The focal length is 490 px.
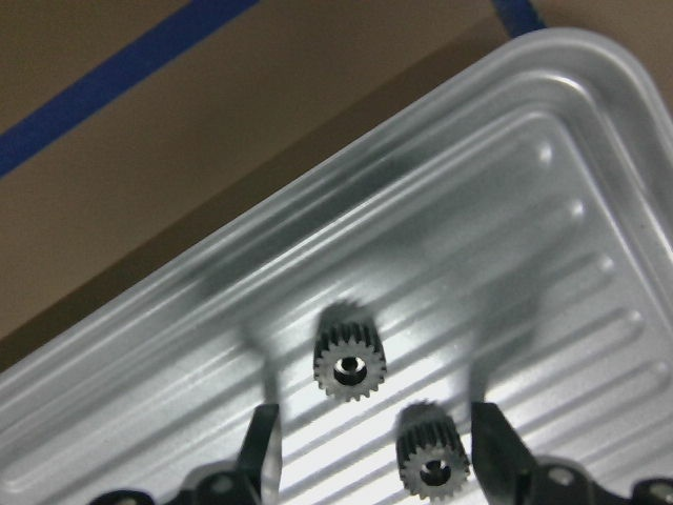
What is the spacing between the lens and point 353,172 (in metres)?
0.136

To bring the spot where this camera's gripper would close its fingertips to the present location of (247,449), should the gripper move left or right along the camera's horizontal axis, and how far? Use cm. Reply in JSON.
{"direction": "left", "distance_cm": 3.5}

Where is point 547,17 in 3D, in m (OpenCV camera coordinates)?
(0.055, -0.062, 0.130)

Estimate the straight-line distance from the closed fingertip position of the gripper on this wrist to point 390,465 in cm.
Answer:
1.1

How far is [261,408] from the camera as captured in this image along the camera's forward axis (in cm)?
14.9

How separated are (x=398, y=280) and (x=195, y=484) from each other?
94mm

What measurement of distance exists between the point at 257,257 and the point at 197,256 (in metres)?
0.017

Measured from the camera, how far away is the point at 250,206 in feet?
0.465

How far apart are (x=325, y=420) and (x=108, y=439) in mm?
70

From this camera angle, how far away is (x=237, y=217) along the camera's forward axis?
134mm

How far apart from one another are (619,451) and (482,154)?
10.3cm

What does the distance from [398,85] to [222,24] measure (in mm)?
51

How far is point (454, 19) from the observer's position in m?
0.131

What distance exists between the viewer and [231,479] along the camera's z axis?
4.31 inches

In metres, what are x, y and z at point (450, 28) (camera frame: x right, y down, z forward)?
(0.029, -0.060, 0.131)

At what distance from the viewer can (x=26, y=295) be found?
149mm

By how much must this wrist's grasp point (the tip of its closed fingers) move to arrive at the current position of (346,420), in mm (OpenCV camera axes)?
(-10, -7, -8)

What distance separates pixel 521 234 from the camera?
13.9cm

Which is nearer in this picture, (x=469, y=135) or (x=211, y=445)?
(x=469, y=135)

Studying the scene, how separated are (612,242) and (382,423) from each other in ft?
0.285

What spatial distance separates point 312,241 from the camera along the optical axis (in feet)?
0.461

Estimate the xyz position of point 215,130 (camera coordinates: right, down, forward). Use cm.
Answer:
(-3.6, -3.4, 13.8)

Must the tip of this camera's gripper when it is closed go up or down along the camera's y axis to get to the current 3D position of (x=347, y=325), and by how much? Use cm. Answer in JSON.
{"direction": "up", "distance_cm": 3.8}
